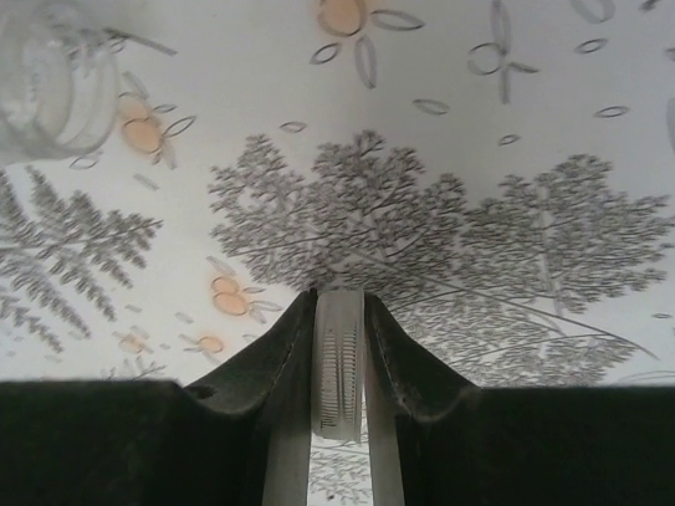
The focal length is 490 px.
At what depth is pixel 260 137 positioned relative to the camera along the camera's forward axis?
121 mm

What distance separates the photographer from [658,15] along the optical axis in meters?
0.090

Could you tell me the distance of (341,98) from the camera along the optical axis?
4.39 inches

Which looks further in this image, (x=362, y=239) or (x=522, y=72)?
(x=362, y=239)

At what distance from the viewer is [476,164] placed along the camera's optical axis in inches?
4.55

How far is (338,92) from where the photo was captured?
4.36 inches

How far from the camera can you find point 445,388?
0.254ft

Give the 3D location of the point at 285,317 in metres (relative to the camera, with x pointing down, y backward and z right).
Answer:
(0.016, -0.119, -0.013)

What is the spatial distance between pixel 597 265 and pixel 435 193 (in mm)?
48

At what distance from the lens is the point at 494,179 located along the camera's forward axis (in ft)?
0.384

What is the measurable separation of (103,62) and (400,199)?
80mm

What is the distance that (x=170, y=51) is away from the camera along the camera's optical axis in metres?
0.112

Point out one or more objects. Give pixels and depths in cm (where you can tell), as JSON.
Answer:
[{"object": "patterned table", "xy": [505, 93], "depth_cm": 10.4}, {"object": "small white ribbed cap", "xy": [338, 373]}]

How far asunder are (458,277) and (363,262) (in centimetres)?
2.7

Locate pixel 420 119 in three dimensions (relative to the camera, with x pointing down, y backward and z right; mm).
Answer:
(-31, -111, 19)

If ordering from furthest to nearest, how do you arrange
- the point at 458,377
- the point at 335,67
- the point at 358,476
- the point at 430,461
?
the point at 358,476
the point at 335,67
the point at 458,377
the point at 430,461

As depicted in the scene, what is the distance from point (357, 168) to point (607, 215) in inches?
2.45

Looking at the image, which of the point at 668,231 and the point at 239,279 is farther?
the point at 239,279
